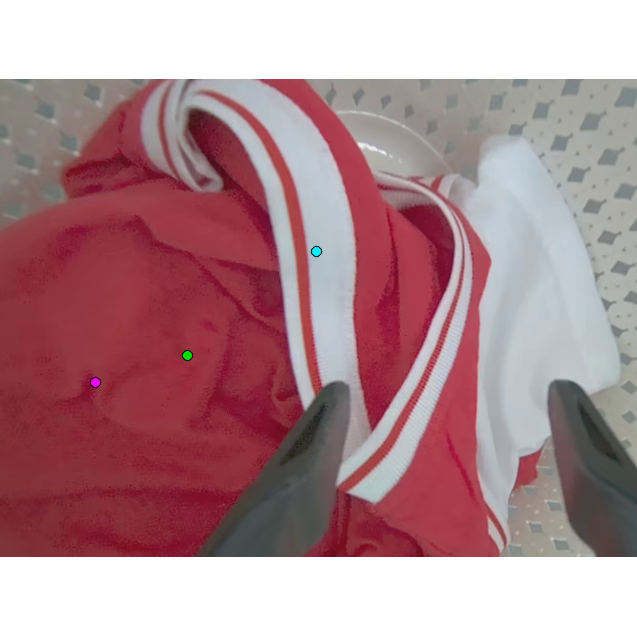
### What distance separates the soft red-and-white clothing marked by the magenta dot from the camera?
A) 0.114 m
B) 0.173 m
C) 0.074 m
B

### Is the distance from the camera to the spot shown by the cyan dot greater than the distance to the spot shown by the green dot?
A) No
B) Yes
A

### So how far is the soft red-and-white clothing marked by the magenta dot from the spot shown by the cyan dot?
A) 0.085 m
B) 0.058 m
A

